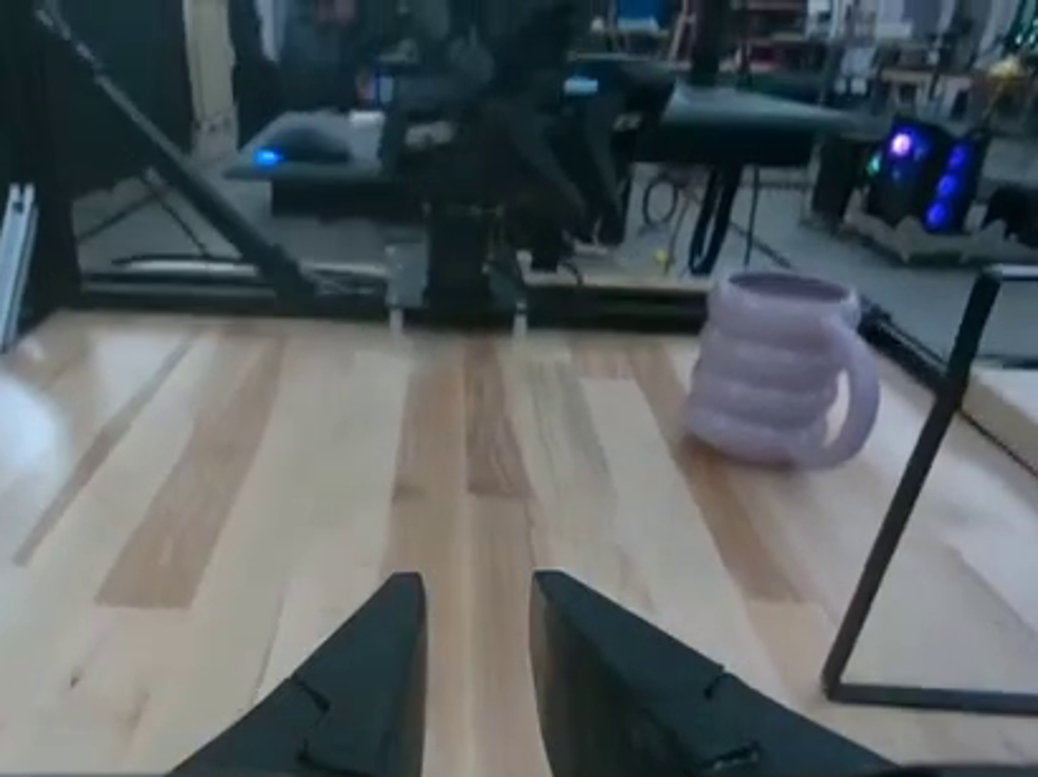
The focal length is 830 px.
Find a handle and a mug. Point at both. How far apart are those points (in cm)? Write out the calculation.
Handle: pixel (854, 355), depth ≈ 44.2 cm
Mug: pixel (781, 342), depth ≈ 47.3 cm
Gap across the image ≈ 2.8 cm
Depth gap = 47.3 - 44.2 = 3.1 cm
Straight-line distance = √(gap across the image² + depth gap²) = √(2.8² + 3.1²) = 4.2 cm
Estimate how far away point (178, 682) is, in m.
0.341
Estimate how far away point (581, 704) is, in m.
0.089
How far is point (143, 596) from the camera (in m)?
0.389
